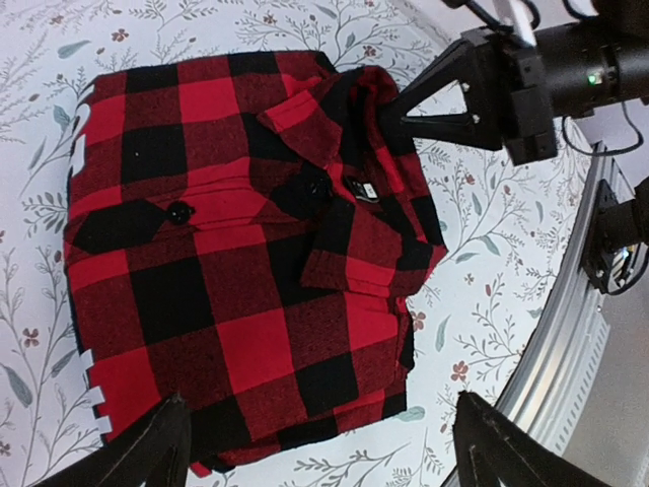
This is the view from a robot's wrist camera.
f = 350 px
Q: distance gripper fingertips→the flannel located at 254,233? Use inches.
A: Looks like 4.3 inches.
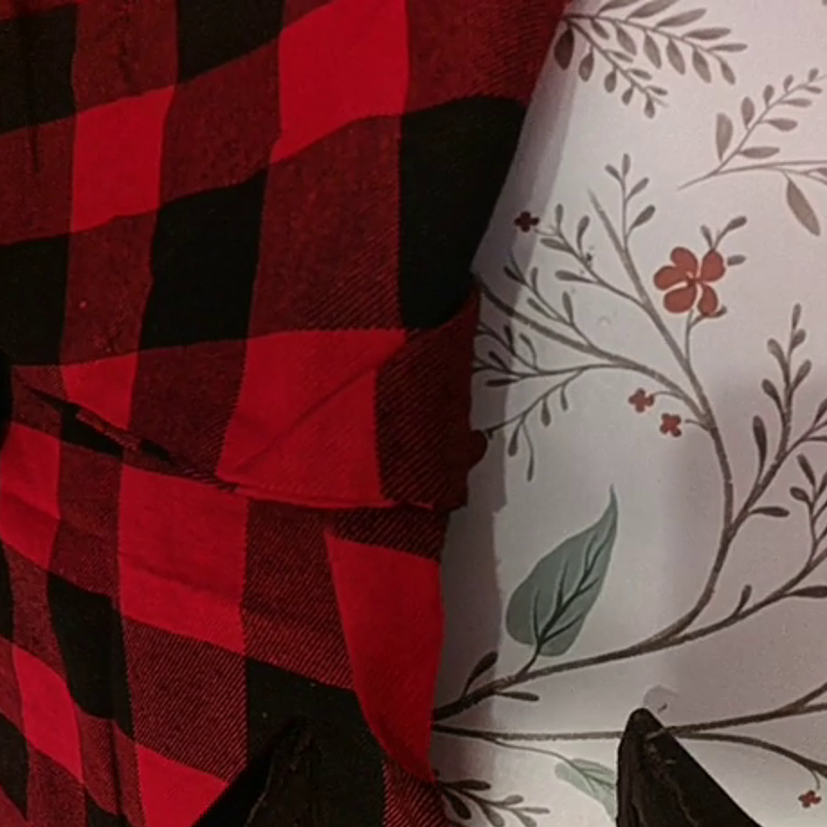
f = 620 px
Q: distance gripper fingertips→the flannel located at 181,226? Use inches.
A: Looks like 5.2 inches.
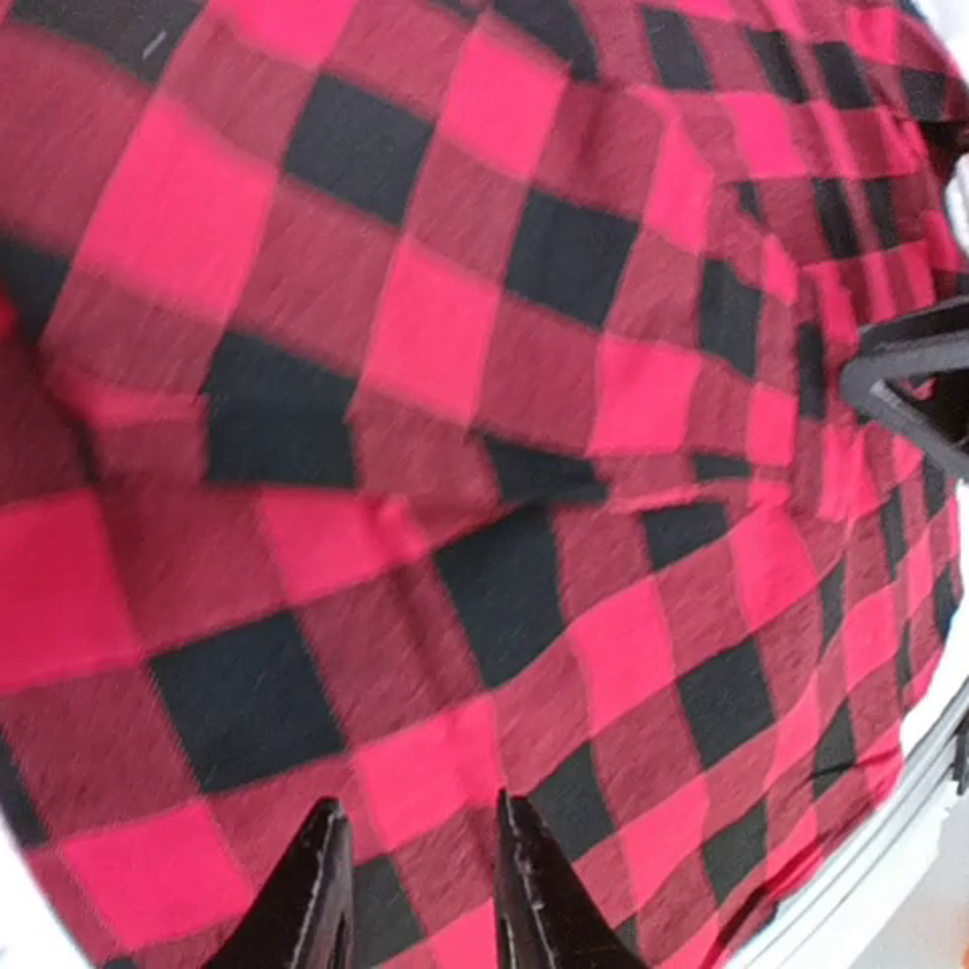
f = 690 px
Q: distance gripper fingertips→the flannel located at 368,433? Use inches.
A: Looks like 3.6 inches.
